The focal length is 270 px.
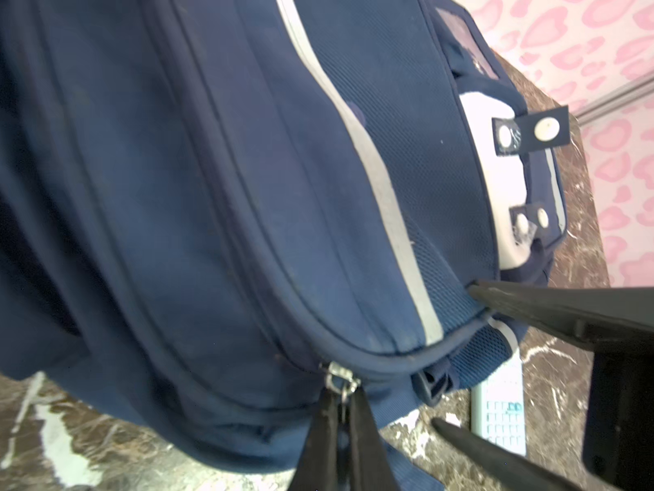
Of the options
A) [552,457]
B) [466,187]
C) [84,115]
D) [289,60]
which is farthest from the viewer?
[552,457]

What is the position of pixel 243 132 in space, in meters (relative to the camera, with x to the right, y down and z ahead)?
(-0.024, -0.031, 0.082)

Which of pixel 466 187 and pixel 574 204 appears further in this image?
pixel 574 204

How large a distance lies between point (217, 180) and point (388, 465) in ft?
0.256

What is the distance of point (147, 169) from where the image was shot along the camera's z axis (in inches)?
3.11

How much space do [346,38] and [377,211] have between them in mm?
98

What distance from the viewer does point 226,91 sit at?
83 mm

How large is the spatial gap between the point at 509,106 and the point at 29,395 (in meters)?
0.363

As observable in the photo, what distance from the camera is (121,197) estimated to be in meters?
0.076

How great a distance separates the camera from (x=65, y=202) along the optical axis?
80mm

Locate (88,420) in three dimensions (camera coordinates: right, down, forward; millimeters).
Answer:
(-133, 92, 161)

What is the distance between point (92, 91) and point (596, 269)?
2.499 ft

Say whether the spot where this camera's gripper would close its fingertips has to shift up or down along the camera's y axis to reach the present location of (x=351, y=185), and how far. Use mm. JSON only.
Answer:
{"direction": "up", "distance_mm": 71}

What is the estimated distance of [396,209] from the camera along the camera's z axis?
0.333 ft

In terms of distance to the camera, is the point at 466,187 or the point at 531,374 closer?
the point at 466,187

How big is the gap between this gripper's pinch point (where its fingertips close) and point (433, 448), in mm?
238

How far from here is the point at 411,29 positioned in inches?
6.78

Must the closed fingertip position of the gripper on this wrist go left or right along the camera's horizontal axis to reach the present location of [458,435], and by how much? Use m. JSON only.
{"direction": "right", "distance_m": 0.046}

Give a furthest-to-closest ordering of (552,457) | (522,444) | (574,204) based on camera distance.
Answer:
(574,204), (552,457), (522,444)

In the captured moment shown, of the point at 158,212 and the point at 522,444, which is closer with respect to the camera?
the point at 158,212

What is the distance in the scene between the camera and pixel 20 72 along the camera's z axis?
79mm

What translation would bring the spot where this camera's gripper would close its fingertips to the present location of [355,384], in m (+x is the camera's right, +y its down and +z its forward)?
(0.005, -0.010, -0.009)

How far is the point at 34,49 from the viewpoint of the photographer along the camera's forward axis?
0.077 metres

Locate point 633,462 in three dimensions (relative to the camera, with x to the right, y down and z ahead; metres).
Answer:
(0.123, 0.081, 0.103)

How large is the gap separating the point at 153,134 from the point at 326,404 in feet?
0.290

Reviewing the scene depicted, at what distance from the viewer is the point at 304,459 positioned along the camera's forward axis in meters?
0.064

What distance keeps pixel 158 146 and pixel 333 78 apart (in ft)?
0.278
